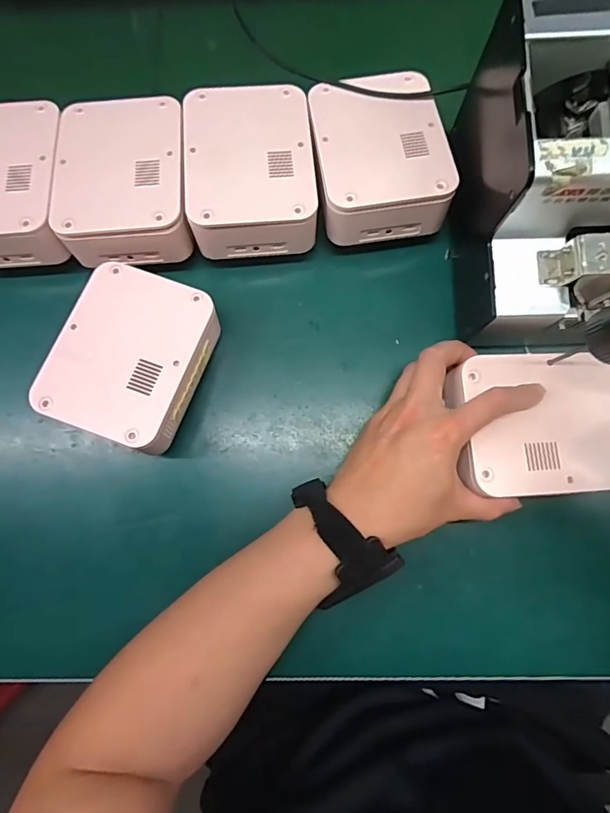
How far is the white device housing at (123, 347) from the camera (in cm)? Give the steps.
Opposite edges: (163, 277), (92, 433)
True span: about 13.4 cm
Span in the image = sqrt((163 - 92)^2 + (433 - 277)^2) = 171 px
Focal length: about 470 px
Distance from the camera = focal length * true span / span in the image = 470 * 13.4 / 171 = 36.8 cm
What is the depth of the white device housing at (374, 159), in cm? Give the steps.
Opposite edges: (374, 75), (398, 239)
True span: about 13.2 cm
Span in the image = sqrt((398 - 374)^2 + (239 - 75)^2) = 166 px
Distance from the camera = focal length * true span / span in the image = 470 * 13.2 / 166 = 37.4 cm
